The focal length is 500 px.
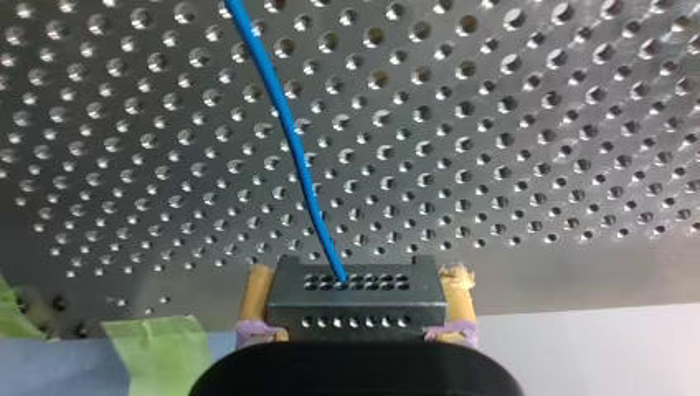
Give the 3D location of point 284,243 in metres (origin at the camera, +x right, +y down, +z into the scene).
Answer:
(-0.041, 0.019, 0.302)

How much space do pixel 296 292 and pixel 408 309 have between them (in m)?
0.025

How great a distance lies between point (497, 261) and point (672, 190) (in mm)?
99

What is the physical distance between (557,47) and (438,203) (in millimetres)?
99

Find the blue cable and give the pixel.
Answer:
[289, 131]

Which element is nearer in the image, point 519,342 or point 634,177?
point 634,177

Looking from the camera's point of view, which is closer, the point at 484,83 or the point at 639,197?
the point at 484,83

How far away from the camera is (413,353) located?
0.272 feet

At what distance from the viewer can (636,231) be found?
28.5cm

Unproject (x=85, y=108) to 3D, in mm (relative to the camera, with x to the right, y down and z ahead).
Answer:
(-132, -51, 247)

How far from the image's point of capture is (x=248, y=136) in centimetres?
25.5

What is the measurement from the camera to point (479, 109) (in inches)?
9.45

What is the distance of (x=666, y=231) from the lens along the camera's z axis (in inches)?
11.19

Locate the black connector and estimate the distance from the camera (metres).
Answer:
(355,304), 0.107 metres

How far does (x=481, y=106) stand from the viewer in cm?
23.9

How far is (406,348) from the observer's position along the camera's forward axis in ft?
0.276

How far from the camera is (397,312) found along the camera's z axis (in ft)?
0.352

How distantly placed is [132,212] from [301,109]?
12.3 cm

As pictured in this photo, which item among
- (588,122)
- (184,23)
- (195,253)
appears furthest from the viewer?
(195,253)
